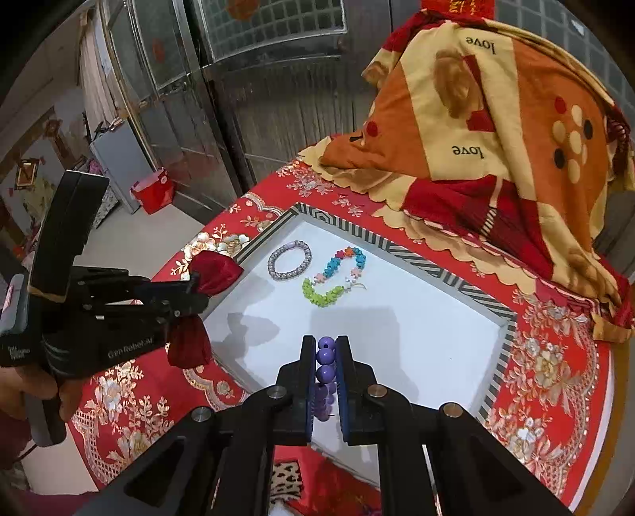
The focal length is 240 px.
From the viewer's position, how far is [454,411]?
6.4cm

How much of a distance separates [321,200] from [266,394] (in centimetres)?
37.2

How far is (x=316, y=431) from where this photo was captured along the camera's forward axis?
21.1 cm

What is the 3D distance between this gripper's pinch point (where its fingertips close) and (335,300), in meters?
0.158

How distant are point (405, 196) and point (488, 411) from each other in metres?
0.318

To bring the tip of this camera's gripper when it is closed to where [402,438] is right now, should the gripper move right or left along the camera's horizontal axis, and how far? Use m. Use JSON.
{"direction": "right", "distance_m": 0.023}

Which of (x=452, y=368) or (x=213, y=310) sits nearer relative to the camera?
(x=452, y=368)

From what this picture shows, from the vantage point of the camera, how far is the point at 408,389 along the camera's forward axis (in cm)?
22.2

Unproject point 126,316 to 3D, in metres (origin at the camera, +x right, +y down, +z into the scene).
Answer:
(-0.121, 0.021, 0.116)

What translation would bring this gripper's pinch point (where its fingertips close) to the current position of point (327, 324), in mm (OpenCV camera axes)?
(7, 12, 144)

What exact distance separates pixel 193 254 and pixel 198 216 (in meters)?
1.685

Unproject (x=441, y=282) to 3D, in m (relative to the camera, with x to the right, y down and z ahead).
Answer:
(0.145, 0.000, 0.270)

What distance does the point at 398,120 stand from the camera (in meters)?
0.352

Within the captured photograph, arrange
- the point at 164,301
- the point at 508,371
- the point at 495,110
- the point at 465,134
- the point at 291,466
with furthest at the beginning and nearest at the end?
the point at 465,134 > the point at 495,110 > the point at 508,371 > the point at 291,466 > the point at 164,301

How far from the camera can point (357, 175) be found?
0.406 m

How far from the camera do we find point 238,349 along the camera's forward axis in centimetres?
26.7

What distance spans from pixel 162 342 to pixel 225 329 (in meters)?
0.158

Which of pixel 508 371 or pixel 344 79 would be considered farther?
pixel 344 79

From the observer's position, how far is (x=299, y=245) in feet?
1.094

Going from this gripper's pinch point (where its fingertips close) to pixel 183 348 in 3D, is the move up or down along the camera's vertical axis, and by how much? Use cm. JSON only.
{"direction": "down", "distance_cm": 2.0}

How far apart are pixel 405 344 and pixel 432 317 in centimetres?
4.8

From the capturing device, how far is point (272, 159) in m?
0.959

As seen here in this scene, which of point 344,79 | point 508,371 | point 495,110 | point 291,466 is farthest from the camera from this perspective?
point 344,79

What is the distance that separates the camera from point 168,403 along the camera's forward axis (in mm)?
234

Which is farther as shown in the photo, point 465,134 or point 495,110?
point 465,134

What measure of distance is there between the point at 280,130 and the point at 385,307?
2.722ft

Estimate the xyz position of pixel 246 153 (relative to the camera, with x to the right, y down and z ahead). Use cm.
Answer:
(-35.9, -62.3, 103.5)
